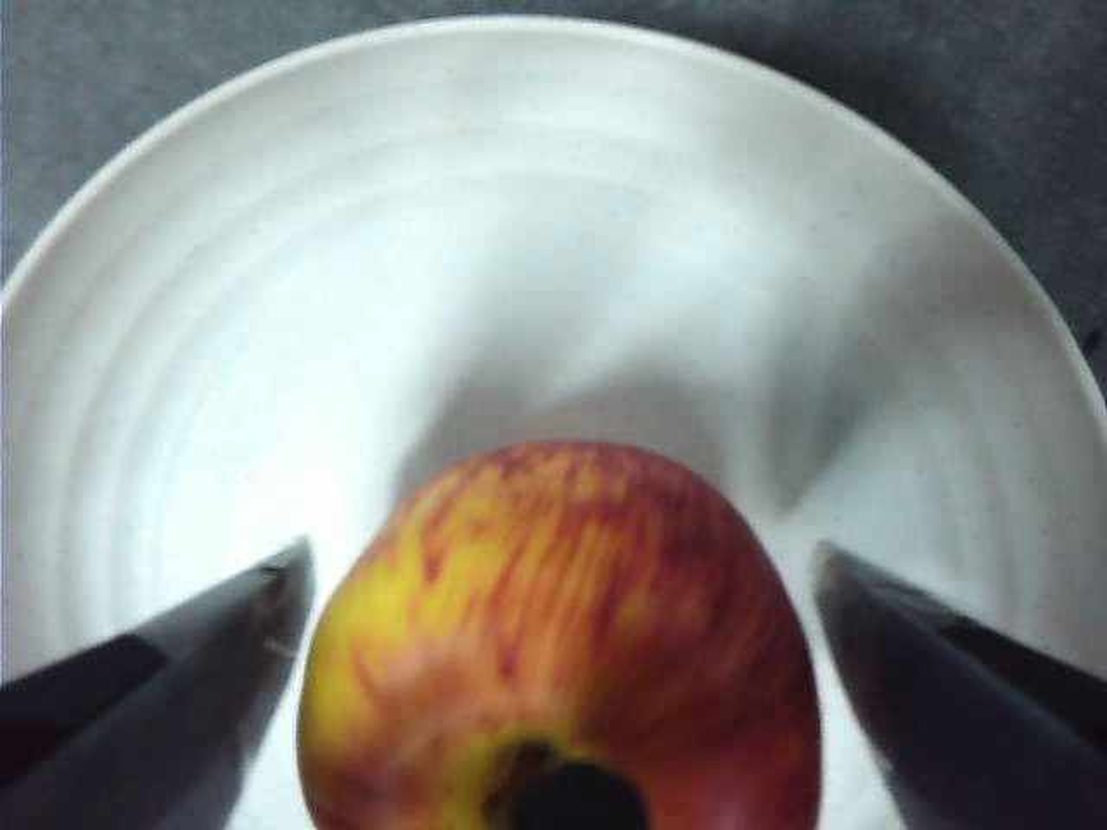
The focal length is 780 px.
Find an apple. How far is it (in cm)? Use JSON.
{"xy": [563, 638], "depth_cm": 8.3}
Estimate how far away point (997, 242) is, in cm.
11.4
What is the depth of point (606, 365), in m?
0.14
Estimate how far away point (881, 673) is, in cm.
11.3
